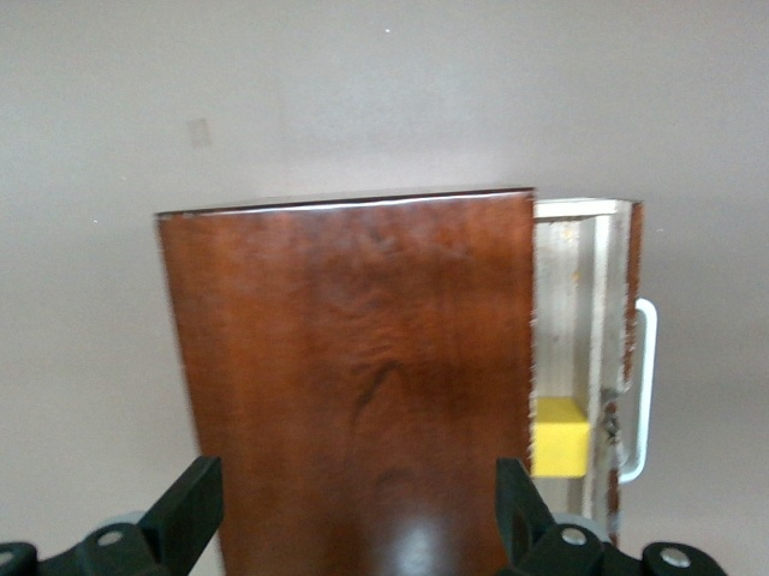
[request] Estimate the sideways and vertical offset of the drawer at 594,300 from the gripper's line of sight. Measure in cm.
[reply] 16.9 centimetres right; 3.9 centimetres up
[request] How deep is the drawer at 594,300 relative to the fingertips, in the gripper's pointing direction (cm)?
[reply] approx. 20.0 centimetres
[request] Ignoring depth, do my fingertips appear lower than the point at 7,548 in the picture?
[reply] no
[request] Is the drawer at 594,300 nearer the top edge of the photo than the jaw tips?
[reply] yes
